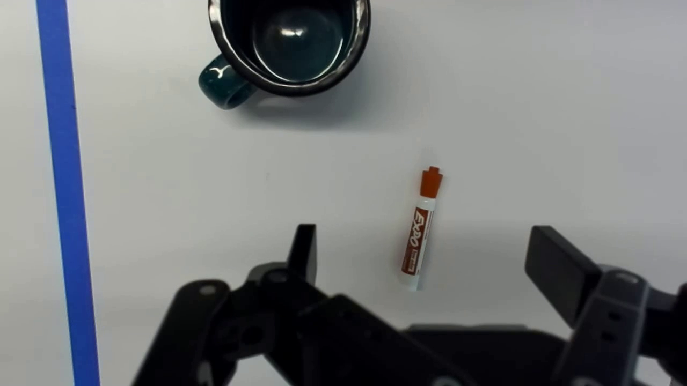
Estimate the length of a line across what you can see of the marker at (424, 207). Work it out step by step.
True size: about 11.9 cm
Endpoints: (407, 284), (434, 166)
Apparent size = sqrt((434 - 407)^2 + (284 - 166)^2) = 121 px
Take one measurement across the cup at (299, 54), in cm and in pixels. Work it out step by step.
True size: about 9.1 cm
Endpoints: (219, 54), (361, 54)
Apparent size = 361 - 219 = 142 px
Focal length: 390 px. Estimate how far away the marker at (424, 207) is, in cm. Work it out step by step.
Depth = focal length * true size / apparent size = 390 * 11.9 / 121 = 38.4 cm
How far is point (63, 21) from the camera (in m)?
0.325
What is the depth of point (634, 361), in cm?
7.9
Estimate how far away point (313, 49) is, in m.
0.332
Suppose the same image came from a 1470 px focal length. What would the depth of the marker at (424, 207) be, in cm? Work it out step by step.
Depth = focal length * true size / apparent size = 1470 * 11.9 / 121 = 144.6 cm
